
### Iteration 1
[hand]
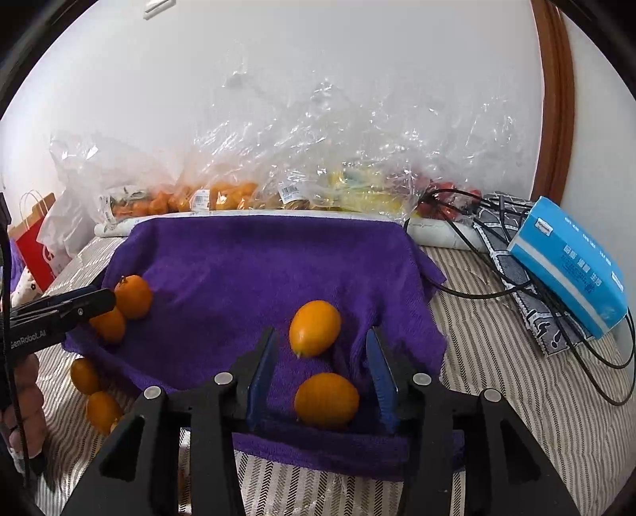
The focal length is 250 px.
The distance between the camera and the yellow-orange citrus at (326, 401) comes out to eleven centimetres.
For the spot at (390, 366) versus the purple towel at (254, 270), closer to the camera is the spot at (390, 366).
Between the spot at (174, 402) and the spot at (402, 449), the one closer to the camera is the spot at (174, 402).
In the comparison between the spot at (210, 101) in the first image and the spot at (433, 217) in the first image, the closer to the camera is the spot at (433, 217) in the first image.
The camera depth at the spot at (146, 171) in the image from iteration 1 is thirty-five centimetres.

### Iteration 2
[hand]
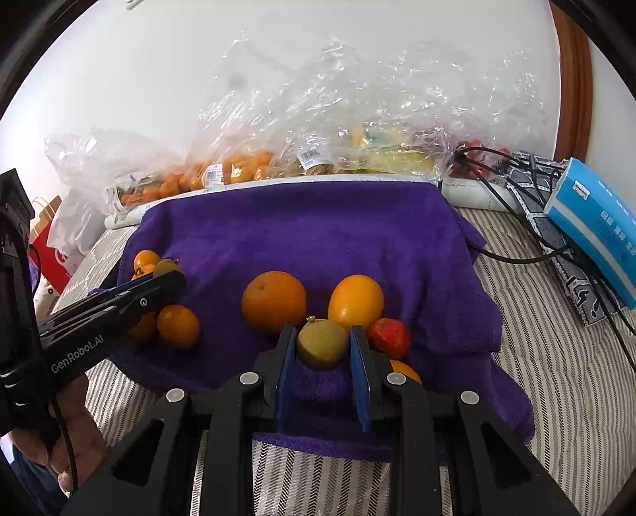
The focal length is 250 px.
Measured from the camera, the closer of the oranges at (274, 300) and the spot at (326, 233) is the oranges at (274, 300).
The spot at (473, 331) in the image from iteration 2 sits ten centimetres from the camera.
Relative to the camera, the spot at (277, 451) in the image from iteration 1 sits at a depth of ten centimetres.
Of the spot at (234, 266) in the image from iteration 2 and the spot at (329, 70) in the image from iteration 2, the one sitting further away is the spot at (329, 70) in the image from iteration 2.
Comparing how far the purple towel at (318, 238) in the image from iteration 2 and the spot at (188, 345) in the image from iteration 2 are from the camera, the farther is the purple towel at (318, 238) in the image from iteration 2.
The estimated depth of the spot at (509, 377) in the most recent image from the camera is ten centimetres.
